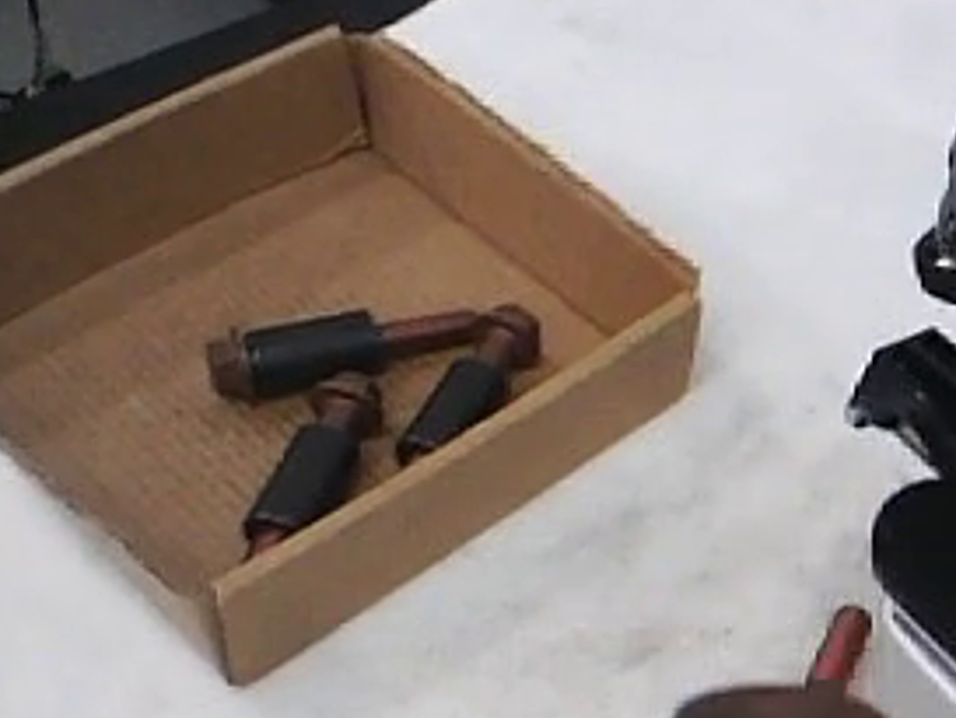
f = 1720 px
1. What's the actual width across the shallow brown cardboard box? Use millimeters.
161
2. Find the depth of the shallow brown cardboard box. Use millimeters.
531
